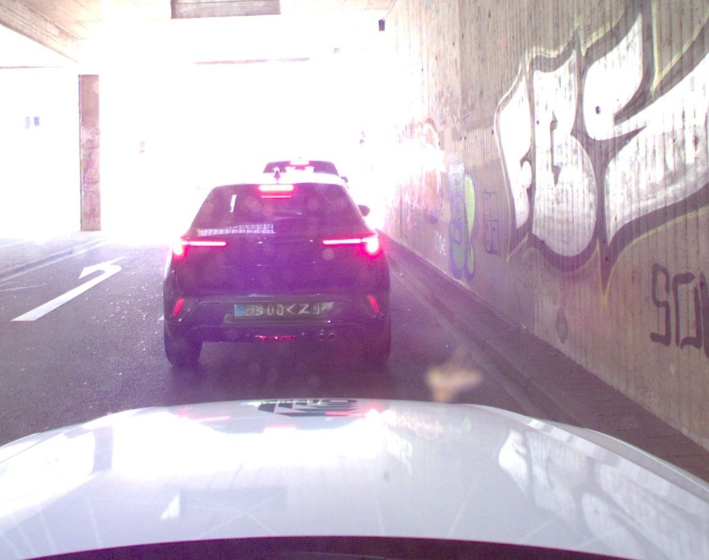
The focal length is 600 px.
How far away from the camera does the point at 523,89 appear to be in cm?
541

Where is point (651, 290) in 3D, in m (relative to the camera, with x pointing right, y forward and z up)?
(1.67, 3.69, -0.03)

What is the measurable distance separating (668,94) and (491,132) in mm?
3036

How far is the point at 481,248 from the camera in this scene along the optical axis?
6955 mm

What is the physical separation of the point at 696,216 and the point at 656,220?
32cm

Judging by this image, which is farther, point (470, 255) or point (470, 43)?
point (470, 255)

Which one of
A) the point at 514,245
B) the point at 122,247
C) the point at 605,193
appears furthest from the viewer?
the point at 122,247

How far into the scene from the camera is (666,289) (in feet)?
11.7

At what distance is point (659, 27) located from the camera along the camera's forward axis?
3.35 metres

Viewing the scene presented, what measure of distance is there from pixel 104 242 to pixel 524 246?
10.6m

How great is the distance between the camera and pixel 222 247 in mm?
4422

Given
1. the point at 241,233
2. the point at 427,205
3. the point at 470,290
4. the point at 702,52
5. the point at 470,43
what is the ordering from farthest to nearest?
1. the point at 427,205
2. the point at 470,290
3. the point at 470,43
4. the point at 241,233
5. the point at 702,52

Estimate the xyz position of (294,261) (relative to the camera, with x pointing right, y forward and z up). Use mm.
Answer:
(-451, 4392, 147)

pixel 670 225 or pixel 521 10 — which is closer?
pixel 670 225

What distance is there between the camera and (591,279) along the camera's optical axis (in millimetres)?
4483

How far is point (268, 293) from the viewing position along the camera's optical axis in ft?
14.6

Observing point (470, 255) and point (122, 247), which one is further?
point (122, 247)

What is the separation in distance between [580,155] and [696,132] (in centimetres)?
131

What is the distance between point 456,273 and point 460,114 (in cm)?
202

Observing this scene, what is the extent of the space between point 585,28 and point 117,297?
600cm

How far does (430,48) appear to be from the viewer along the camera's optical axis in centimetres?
876

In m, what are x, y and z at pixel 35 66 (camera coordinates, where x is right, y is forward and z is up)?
(-9.32, 16.04, 6.05)

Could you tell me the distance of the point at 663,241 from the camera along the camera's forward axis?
3572 mm
